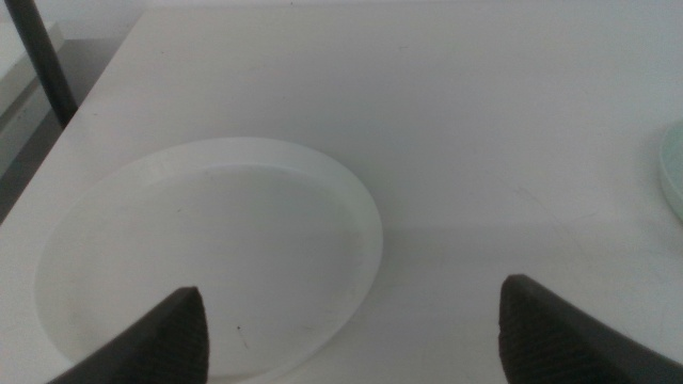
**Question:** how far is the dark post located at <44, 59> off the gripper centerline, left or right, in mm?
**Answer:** About 233 mm to the left, I think.

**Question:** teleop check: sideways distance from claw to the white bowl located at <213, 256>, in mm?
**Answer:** Best guess: 79 mm to the left.

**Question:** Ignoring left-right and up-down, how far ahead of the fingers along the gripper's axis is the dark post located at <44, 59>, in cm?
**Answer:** I'd say 29.0 cm.

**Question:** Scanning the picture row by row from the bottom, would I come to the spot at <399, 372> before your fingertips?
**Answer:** Yes.

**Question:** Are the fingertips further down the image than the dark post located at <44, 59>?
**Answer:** Yes.

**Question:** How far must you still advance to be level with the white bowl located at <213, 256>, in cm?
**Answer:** 15.0 cm more.

